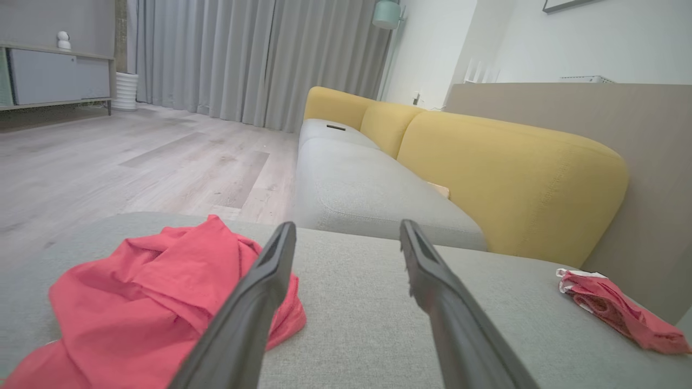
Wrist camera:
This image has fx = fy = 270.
Query: In terms of distance from the camera, does point 211,63 exceed point 411,78? Return a boolean.
Result: true
Query: Estimate, in the real 3D scene, the distance from point 432,68 to point 199,118. I need it in cm.
Result: About 272 cm.
Query: Which has more distance from the camera: point 432,68 or point 612,39?
Result: Point 432,68 is deeper.
Query: How much more remote from the camera is point 199,118 than point 80,72? I need it in cm.
Result: 132 cm behind.
Query: Is point 166,86 less than 500 cm from the camera? Return a boolean.
Result: true
